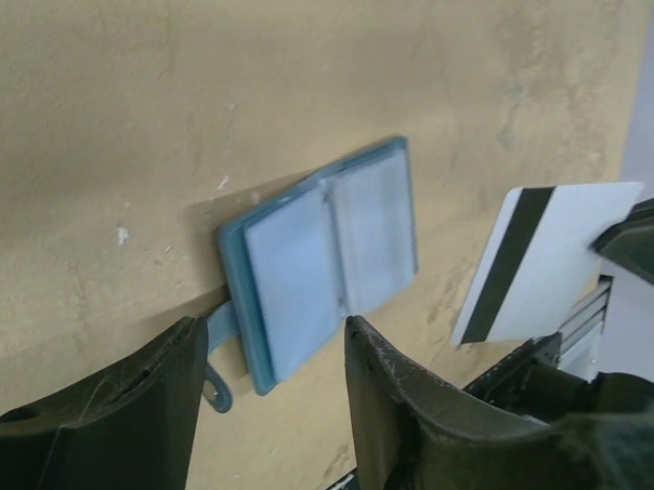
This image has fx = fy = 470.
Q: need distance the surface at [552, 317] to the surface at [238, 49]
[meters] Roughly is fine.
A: About 0.19 meters.
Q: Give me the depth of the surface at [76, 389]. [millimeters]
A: About 82 millimeters.
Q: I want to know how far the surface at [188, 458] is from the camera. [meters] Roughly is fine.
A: About 0.12 meters.
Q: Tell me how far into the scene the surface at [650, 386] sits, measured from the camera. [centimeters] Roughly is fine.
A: About 47 centimeters.
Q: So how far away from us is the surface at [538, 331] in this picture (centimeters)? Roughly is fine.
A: About 22 centimeters.
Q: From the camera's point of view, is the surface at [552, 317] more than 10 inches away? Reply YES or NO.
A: NO.
